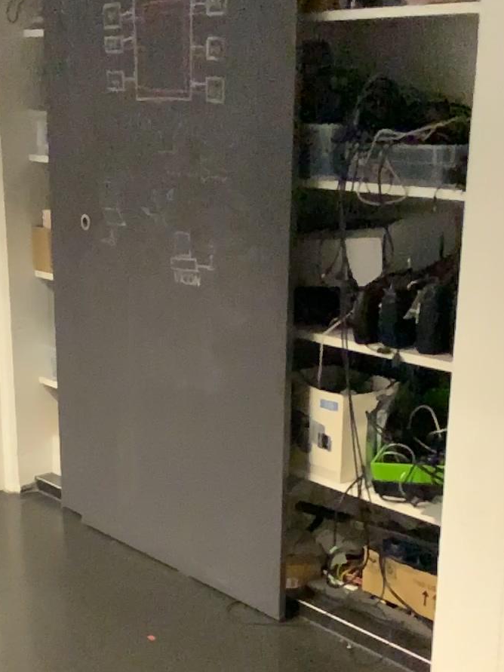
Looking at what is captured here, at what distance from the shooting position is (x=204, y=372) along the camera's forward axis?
3.50 metres

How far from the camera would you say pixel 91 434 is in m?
4.04

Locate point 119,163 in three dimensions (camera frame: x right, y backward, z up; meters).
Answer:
(-0.40, -3.68, 0.52)

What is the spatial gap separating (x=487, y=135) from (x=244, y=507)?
134 cm

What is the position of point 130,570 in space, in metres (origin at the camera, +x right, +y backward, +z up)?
(-0.38, -3.75, -0.74)

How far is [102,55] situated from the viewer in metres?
3.67

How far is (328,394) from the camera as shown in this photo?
3.35 m

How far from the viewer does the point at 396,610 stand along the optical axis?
3250mm

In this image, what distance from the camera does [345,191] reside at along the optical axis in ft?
10.1

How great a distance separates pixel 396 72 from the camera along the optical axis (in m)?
3.45

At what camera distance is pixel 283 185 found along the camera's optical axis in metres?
3.16

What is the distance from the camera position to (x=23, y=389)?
4.37 m

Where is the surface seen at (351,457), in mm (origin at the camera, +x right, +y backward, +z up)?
(267, -3239, -326)
